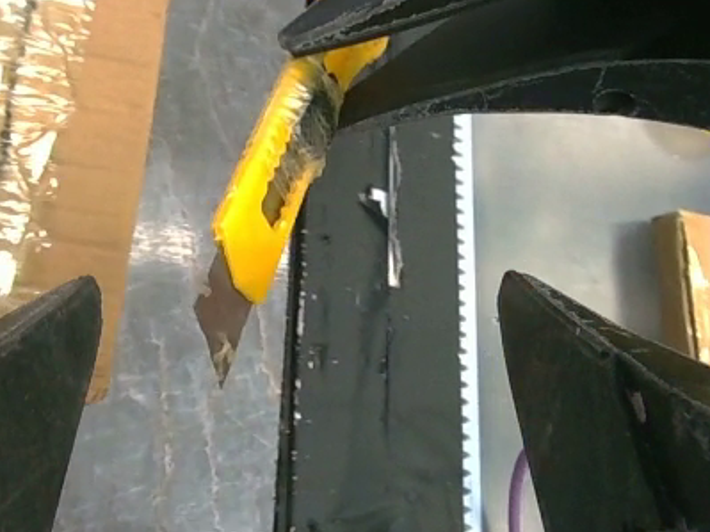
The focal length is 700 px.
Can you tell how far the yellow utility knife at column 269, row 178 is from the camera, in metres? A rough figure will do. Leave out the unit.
0.16

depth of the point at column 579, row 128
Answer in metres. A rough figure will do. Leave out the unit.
0.57

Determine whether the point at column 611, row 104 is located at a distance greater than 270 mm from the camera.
no

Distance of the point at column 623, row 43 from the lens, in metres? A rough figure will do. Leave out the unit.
0.15

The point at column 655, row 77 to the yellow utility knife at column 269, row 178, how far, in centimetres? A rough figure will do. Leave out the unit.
9

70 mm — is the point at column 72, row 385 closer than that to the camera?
no

